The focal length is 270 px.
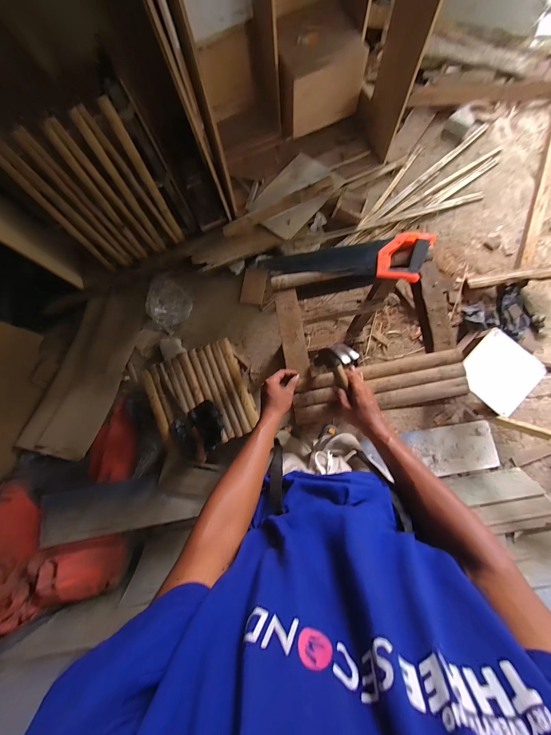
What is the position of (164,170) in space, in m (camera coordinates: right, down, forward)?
(-0.474, -0.840, 1.150)

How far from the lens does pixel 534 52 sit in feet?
5.325

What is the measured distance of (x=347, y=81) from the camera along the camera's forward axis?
135.7cm

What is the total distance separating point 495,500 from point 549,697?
1346 mm

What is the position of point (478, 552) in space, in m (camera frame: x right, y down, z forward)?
(0.247, 0.224, 0.327)

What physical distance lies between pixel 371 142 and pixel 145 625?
198.0cm

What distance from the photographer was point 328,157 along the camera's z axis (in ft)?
4.883

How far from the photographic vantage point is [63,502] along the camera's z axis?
1.304 meters

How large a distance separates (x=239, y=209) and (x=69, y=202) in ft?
2.619

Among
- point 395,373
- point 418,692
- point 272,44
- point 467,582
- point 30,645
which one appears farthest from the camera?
point 272,44

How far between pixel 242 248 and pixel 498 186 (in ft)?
4.801

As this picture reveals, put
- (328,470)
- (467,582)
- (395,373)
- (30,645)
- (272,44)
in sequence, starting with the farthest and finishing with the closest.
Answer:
(272,44)
(30,645)
(395,373)
(328,470)
(467,582)

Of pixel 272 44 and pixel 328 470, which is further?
pixel 272 44

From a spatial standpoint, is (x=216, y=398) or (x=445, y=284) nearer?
(x=216, y=398)

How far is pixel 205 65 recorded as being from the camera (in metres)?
1.207

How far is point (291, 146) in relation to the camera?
5.109 ft

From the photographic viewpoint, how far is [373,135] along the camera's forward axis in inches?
56.00

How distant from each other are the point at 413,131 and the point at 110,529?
2665 millimetres

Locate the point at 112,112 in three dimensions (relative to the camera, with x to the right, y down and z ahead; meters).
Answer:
(-0.543, -0.851, 0.899)

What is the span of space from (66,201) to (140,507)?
1382 millimetres

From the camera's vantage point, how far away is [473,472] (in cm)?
126.3

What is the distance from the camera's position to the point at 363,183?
1.524 m

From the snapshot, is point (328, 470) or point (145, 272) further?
point (145, 272)
